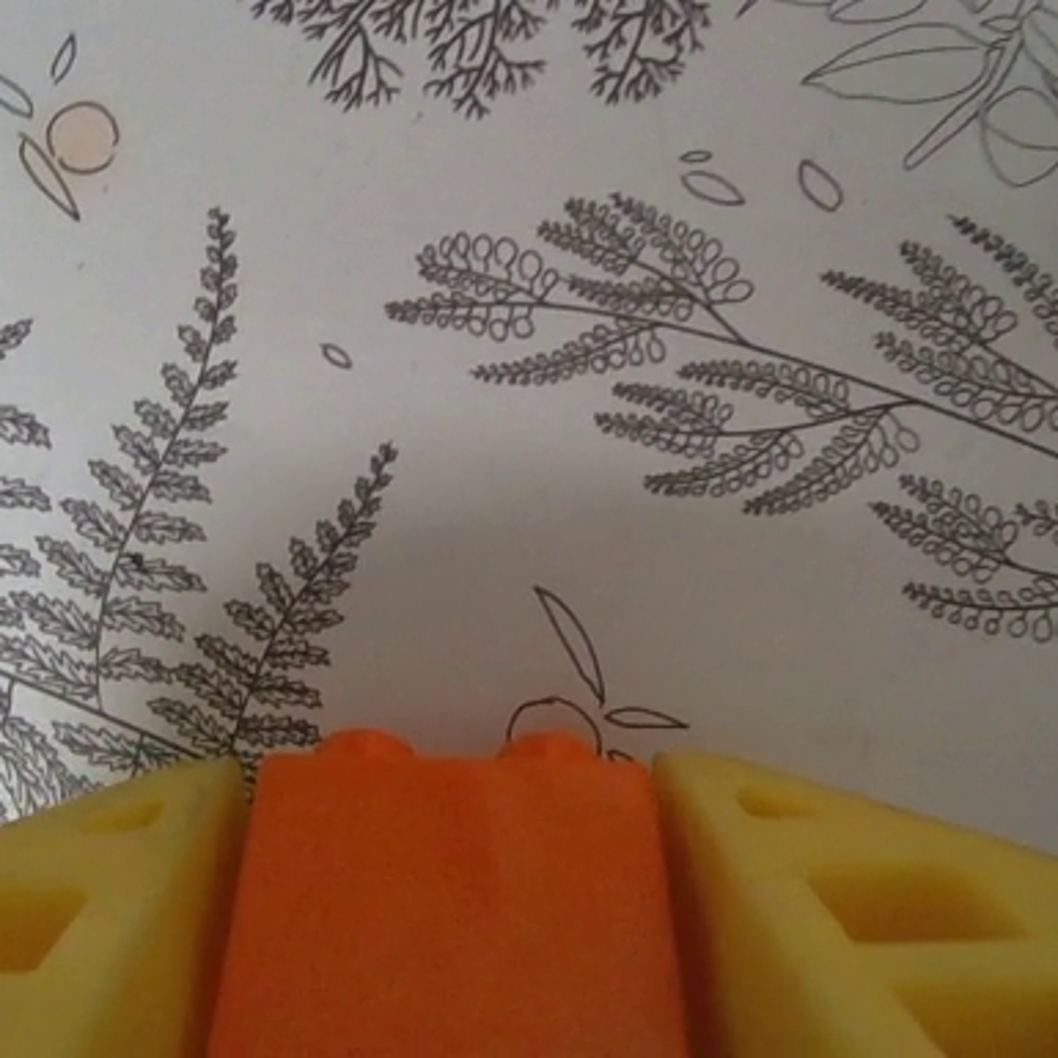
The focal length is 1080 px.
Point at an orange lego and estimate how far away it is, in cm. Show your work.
Position in the image: (460, 930)
Edges: (237, 894), (671, 894)
Size in pixels = 671 − 237 = 434 px
Real size ≈ 3.2 cm
Depth = focal length × real size / size in pixels = 1080 × 3.2 / 434 = 8.0 cm
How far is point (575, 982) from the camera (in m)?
0.074
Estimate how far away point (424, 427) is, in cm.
10.1
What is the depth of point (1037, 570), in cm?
9.8
